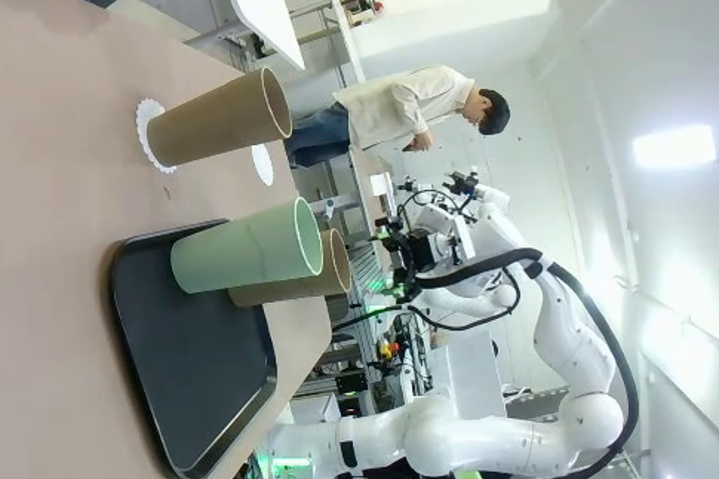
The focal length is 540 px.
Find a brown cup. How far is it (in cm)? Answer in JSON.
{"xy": [243, 113], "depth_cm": 55.9}
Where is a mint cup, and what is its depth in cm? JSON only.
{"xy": [273, 245], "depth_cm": 54.9}
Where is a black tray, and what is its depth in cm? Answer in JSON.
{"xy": [196, 350], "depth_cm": 61.9}
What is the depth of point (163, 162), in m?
0.627
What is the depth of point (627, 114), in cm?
308.8
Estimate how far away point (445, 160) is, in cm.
511.2
